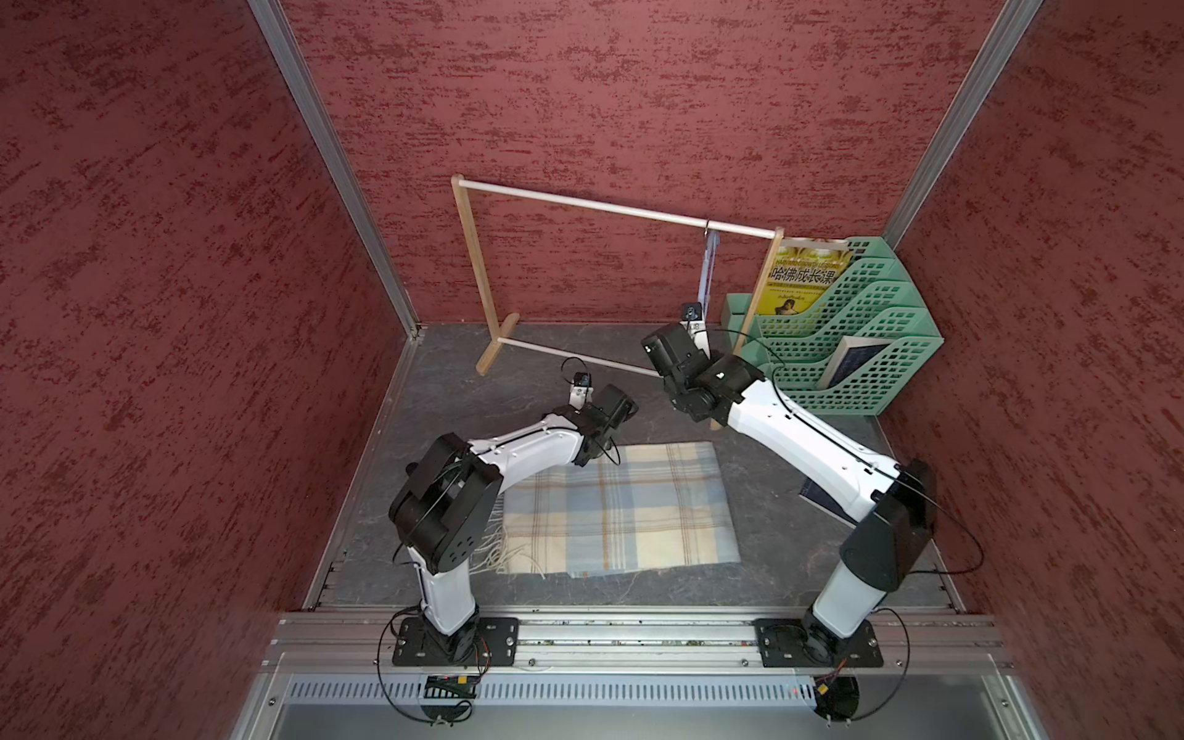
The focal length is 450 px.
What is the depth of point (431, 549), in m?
0.475
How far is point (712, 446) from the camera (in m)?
0.984
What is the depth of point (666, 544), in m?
0.849
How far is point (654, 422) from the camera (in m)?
1.038
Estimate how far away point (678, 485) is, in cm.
91.8
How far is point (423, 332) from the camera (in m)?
1.243
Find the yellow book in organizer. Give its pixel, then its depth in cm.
(787, 291), 111.3 cm
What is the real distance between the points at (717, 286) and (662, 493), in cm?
56.8
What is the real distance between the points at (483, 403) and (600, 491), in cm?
36.5
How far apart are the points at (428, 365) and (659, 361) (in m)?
0.755
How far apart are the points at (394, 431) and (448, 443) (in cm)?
59.5
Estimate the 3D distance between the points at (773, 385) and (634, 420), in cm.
52.6
